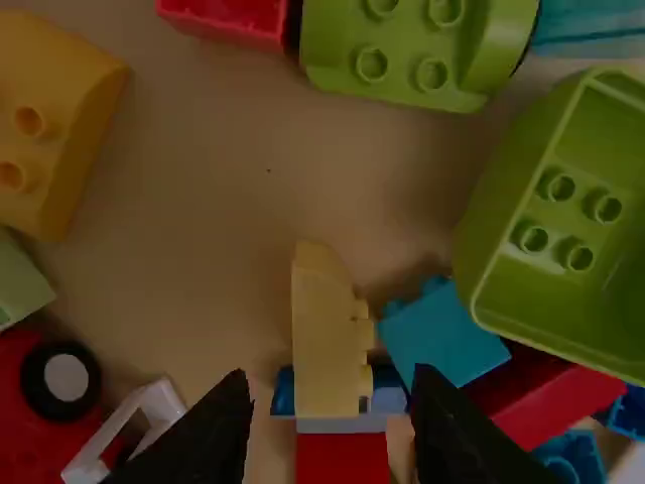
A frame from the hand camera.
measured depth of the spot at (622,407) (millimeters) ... 129
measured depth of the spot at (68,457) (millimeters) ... 126
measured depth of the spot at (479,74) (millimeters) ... 102
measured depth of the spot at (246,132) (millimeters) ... 129
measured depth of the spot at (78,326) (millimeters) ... 145
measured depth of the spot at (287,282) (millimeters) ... 142
